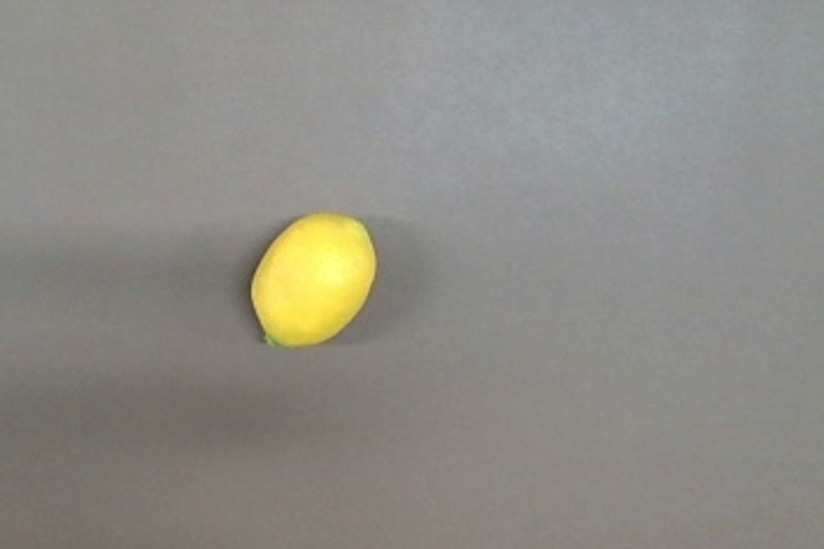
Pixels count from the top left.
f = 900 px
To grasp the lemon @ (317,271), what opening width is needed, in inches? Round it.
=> roughly 3 inches
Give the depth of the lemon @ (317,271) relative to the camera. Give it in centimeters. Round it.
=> The lemon @ (317,271) sits about 50 centimeters away.
